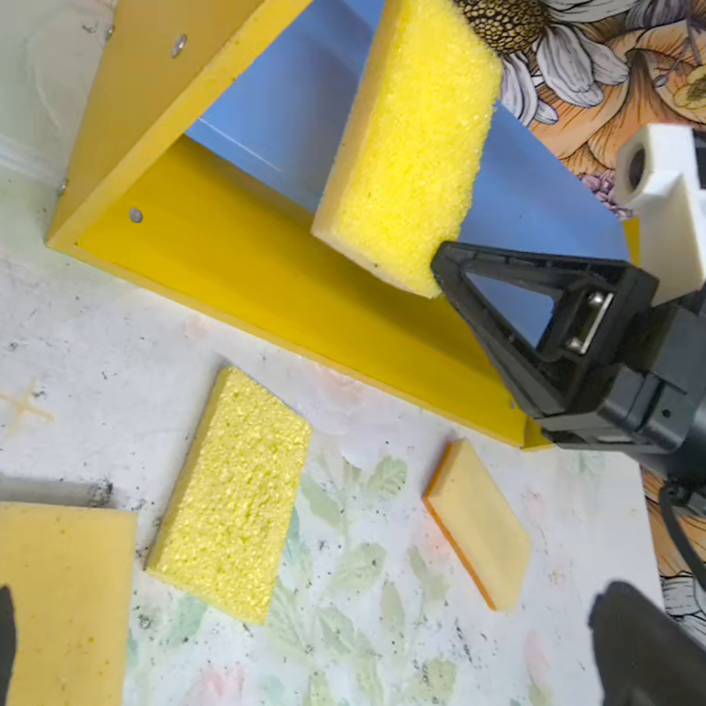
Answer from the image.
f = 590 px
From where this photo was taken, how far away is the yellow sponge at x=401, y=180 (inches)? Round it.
About 10 in.
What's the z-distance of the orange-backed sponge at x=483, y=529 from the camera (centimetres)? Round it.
Estimated at 50 cm.
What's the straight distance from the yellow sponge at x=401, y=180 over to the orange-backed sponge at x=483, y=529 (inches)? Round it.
About 14 in, straight-line.
